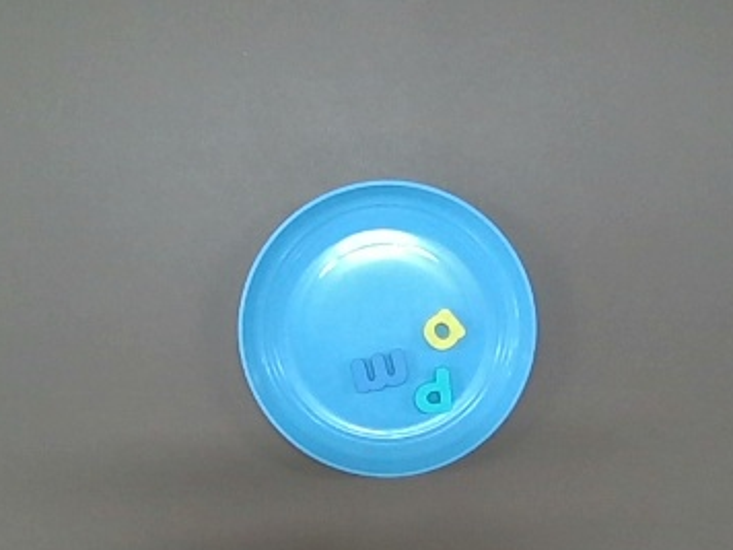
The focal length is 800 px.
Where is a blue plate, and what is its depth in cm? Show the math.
Position in the image: (313, 277)
Opposite edges: (239, 329), (536, 329)
Size in pixels = 536 - 239 = 297 px
Real size: about 19.7 cm
Depth = focal length * real size / size in pixels = 800 * 19.7 / 297 = 53.1 cm
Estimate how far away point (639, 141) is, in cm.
54.3
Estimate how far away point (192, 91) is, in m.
0.534
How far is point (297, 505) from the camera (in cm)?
56.7
